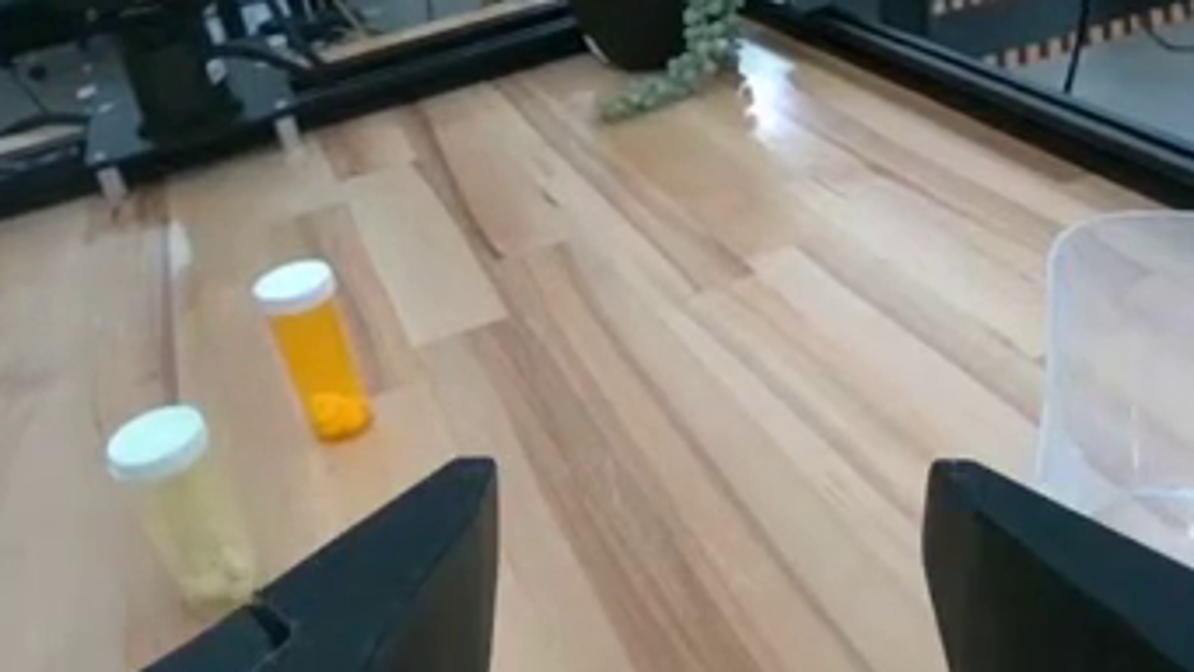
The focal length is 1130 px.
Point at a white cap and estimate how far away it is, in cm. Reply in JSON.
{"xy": [155, 446], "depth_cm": 30.4}
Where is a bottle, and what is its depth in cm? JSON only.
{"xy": [295, 295], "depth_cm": 37.3}
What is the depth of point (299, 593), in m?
0.075
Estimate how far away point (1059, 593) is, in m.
0.080
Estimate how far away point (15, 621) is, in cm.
34.4
